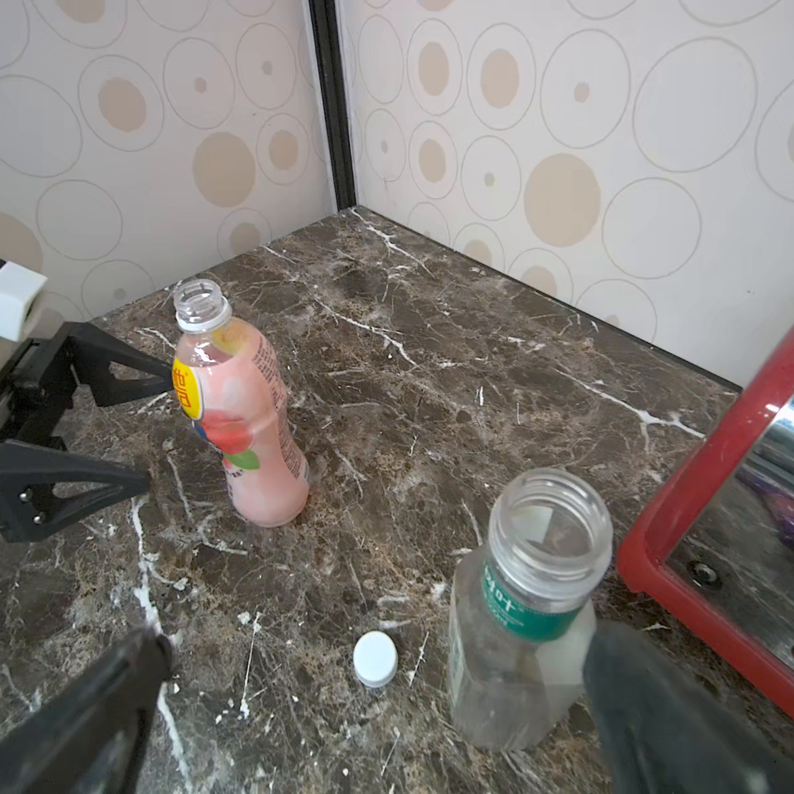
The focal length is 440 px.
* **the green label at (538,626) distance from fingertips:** 4 inches
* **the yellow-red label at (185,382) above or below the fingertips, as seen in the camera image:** above
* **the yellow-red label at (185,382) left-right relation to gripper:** left
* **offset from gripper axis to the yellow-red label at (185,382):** left by 5 inches; down by 1 inch
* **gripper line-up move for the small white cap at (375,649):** left by 0 inches; down by 8 inches
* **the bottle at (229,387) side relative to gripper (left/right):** left
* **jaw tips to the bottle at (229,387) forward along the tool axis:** 7 inches
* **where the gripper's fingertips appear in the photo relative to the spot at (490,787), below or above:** above
